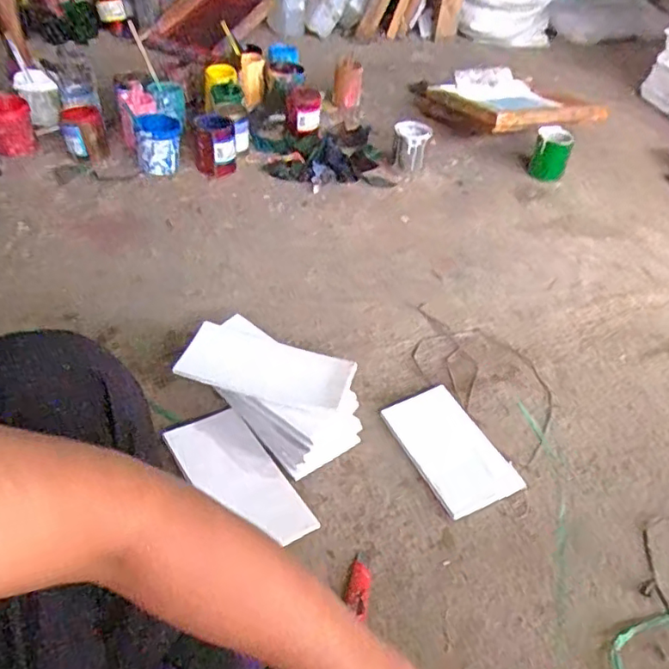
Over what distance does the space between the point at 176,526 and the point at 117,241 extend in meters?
1.10

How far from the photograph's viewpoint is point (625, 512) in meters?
0.90

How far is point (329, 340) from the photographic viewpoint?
114.8 cm

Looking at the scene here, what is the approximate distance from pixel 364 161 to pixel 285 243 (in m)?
0.38

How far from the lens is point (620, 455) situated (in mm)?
971

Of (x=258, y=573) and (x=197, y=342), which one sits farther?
(x=197, y=342)

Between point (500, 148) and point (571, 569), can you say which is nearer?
point (571, 569)

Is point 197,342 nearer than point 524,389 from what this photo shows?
Yes

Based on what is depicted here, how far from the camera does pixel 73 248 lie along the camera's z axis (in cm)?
132.5

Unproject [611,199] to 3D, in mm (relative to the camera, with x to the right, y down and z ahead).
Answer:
(754, -368, 1549)

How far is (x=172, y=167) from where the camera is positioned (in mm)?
1455

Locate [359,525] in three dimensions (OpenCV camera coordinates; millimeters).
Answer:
(37, 293, 871)

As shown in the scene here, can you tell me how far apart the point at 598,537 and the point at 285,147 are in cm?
128.2

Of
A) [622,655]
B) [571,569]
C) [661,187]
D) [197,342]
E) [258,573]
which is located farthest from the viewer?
[661,187]

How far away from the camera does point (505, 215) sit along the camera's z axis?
4.795ft

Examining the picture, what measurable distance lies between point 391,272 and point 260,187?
436 millimetres

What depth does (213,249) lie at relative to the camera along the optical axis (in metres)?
1.35

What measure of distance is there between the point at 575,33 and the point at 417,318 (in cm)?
172.7

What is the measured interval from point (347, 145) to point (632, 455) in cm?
119.3

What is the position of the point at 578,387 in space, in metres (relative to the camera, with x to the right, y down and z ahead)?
(0.462, 0.100, 1.078)

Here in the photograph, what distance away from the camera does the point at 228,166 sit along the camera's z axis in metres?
1.49

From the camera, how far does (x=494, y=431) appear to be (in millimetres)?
999

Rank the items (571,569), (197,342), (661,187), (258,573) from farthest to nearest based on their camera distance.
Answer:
(661,187) → (197,342) → (571,569) → (258,573)
